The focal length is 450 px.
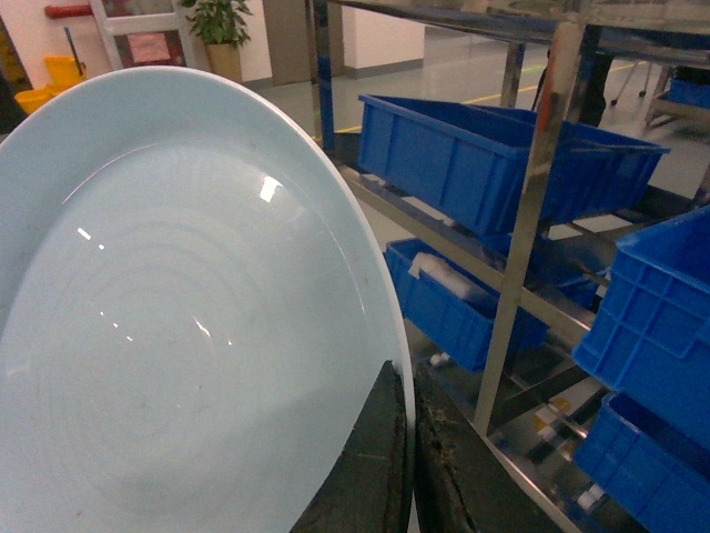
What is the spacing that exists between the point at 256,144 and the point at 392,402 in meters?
0.075

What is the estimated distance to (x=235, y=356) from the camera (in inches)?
4.86

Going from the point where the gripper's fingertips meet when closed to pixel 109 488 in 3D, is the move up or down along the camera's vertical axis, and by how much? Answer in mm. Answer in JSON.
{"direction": "down", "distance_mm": 40}

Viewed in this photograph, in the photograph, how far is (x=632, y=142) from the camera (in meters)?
1.111

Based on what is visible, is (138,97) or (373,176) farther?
(373,176)

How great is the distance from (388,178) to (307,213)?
0.942 m

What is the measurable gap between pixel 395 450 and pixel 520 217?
0.654 m

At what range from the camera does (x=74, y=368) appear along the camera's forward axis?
142mm

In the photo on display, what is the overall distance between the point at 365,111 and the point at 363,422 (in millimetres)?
1055

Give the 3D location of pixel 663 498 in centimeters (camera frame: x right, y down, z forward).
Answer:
(53.5, 39.3, 78.8)

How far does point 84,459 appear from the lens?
136mm

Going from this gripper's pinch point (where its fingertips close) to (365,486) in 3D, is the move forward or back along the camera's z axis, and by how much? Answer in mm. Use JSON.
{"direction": "back", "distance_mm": 36}

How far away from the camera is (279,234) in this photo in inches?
4.70

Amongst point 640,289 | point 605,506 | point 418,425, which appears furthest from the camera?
point 605,506

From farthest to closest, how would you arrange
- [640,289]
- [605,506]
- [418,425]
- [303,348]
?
[605,506] > [640,289] > [303,348] > [418,425]

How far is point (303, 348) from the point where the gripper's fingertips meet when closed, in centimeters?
2.9

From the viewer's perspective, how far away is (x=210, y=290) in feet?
0.423

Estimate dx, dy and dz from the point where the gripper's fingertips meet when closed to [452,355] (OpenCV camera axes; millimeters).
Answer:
(220, 180, 1037)

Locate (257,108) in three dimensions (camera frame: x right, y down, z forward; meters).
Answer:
(-0.025, -0.040, 0.105)

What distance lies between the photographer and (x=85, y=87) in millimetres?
126

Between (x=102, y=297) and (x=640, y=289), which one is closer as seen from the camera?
(x=102, y=297)

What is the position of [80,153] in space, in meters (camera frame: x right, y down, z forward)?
(-0.090, -0.039, 0.142)

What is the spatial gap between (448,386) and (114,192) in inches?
40.27

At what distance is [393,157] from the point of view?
1.003 m

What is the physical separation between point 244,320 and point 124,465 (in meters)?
0.058

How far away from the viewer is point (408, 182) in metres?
0.976
